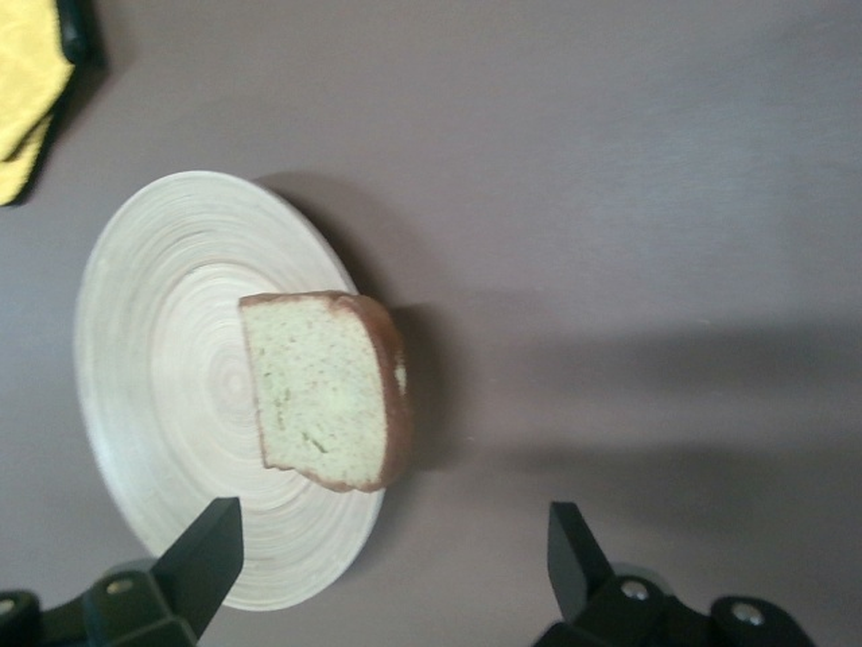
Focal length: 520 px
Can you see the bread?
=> yep
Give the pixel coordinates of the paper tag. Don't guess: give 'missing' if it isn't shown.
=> missing
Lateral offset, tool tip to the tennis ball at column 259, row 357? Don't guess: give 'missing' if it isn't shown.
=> missing
